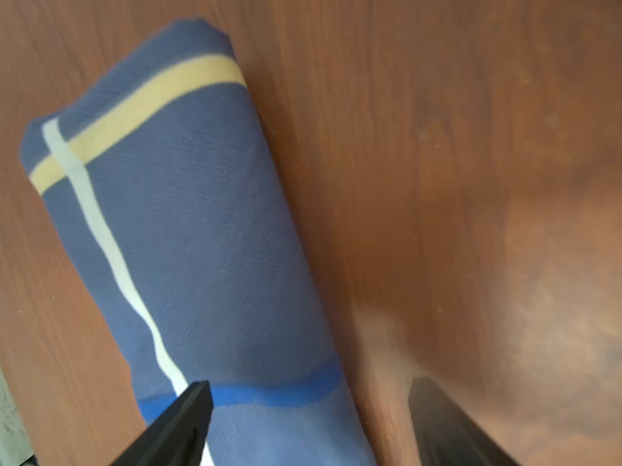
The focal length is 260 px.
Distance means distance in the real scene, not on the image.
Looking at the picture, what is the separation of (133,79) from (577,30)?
136 mm

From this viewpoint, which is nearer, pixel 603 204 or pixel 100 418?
pixel 603 204

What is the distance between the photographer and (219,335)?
0.336 feet

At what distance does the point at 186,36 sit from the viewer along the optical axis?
8.6 centimetres

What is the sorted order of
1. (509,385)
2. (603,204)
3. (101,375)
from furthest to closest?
(101,375)
(509,385)
(603,204)

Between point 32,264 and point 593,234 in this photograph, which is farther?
point 32,264

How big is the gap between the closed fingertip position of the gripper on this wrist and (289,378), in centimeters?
1.2

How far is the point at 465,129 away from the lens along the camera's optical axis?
8.6cm

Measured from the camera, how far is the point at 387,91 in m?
0.094

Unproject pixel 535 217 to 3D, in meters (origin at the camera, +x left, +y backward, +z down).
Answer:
(-0.073, -0.083, -0.005)

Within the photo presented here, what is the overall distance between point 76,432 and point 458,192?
1.427 feet

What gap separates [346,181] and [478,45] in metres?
0.058

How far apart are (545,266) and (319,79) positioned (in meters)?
0.102

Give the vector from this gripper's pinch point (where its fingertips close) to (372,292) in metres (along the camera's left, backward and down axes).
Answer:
(-0.025, -0.017, -0.027)

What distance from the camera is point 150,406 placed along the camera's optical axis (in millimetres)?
139

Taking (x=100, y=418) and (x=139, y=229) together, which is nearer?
(x=139, y=229)

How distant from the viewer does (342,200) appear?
109 millimetres

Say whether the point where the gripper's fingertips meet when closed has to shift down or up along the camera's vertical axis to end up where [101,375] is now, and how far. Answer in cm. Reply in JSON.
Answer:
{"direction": "down", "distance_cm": 7.2}

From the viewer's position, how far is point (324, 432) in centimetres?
10.7

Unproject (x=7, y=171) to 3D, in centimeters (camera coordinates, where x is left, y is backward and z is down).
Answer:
(26.6, -23.3, -5.0)

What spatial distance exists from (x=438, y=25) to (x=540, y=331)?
0.102 m

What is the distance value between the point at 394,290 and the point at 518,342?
0.148 ft

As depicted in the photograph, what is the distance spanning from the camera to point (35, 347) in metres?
0.293

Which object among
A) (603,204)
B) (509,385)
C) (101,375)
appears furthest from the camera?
(101,375)

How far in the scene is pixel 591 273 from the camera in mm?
80

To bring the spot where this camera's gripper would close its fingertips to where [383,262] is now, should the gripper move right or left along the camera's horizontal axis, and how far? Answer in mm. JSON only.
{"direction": "right", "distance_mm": 28}

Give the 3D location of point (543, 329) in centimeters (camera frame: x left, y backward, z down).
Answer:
(-8.0, -8.8, 3.1)
